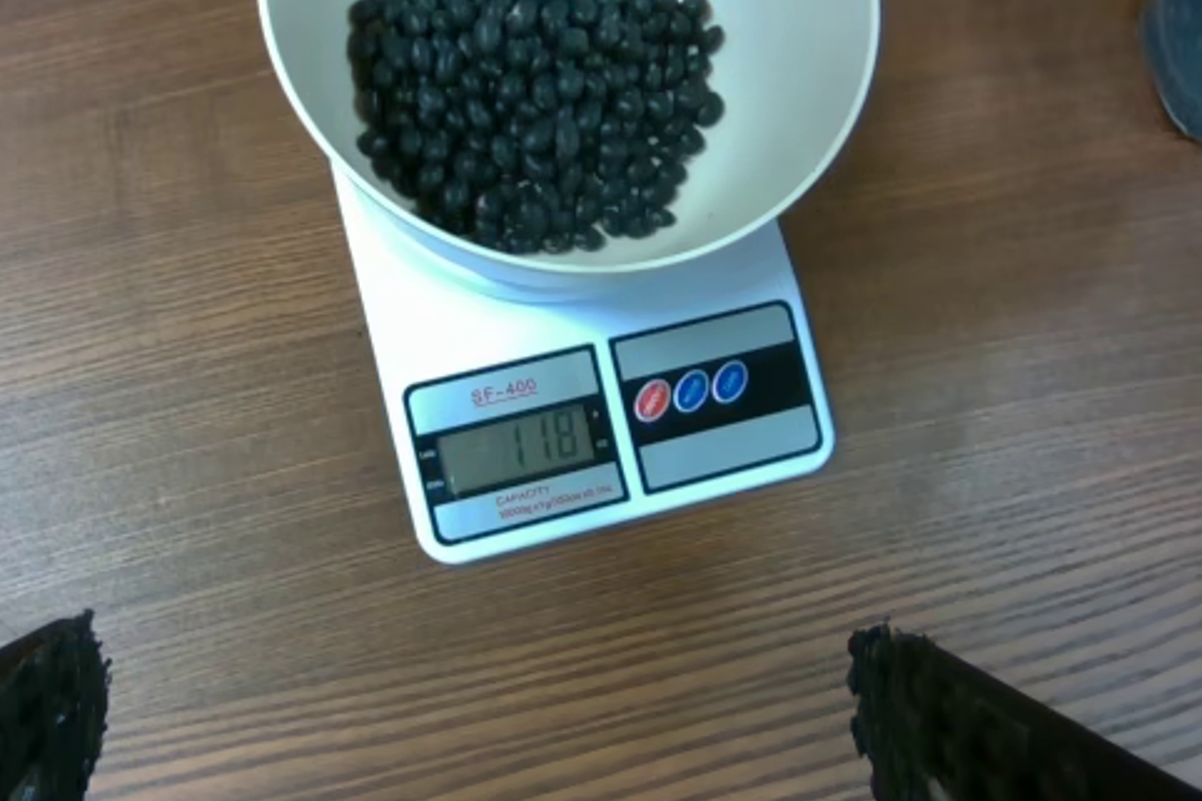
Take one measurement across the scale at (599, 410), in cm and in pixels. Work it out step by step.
True size ≈ 14.9 cm
Opposite edges: (380, 371), (790, 277)
Size in the image = sqrt((790 - 380)^2 + (371 - 277)^2) = 421 px
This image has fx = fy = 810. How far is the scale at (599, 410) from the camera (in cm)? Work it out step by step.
Depth = focal length * true size / size in the image = 810 * 14.9 / 421 = 28.7 cm
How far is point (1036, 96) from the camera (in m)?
0.337
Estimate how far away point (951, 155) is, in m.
0.329
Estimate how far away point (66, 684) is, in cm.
8.7
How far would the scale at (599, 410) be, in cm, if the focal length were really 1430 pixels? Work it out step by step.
Depth = focal length * true size / size in the image = 1430 * 14.9 / 421 = 50.6 cm
